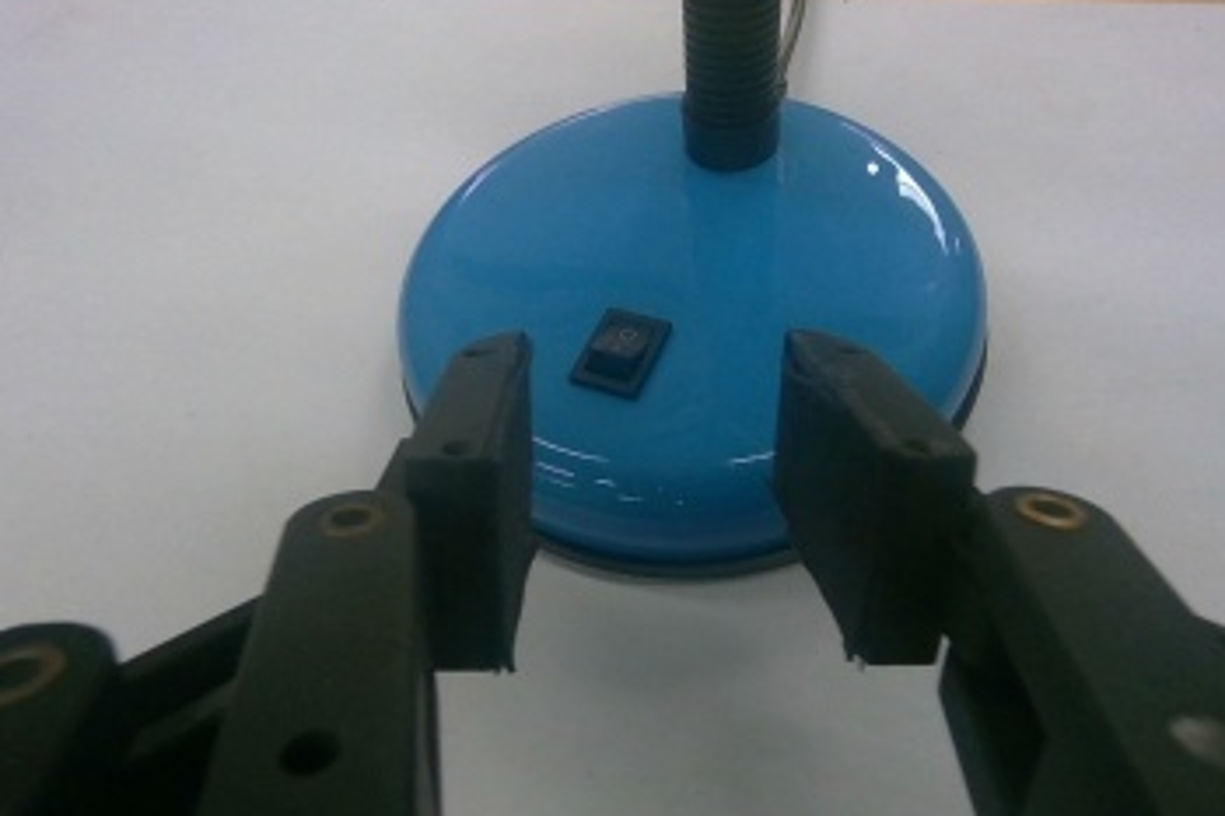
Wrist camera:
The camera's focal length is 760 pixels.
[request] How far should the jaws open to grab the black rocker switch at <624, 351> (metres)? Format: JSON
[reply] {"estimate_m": 0.013}
